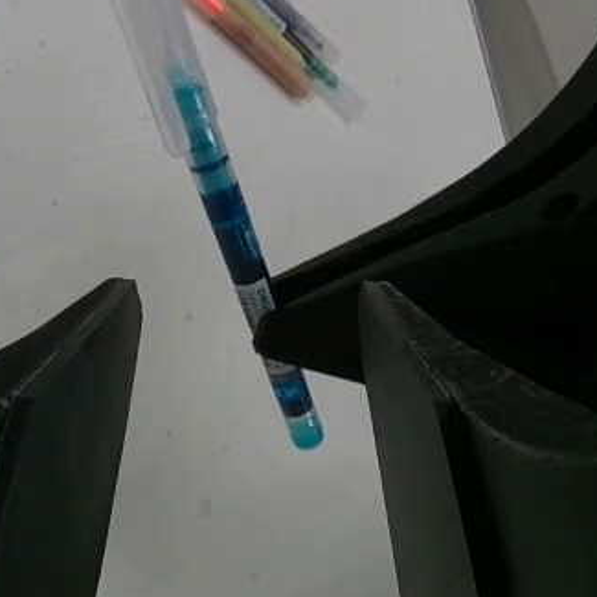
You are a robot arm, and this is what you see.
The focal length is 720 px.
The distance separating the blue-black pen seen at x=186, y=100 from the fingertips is 4 cm.
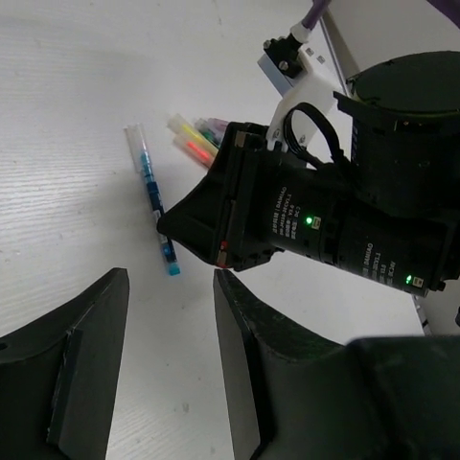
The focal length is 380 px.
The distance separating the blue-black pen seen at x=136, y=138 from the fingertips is 22 cm.
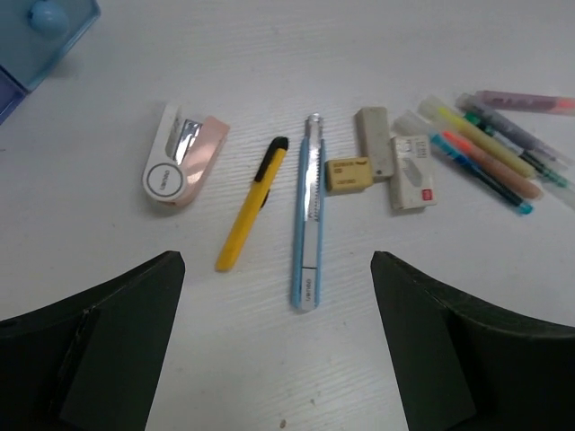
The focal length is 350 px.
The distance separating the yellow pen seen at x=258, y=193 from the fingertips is 10 cm.
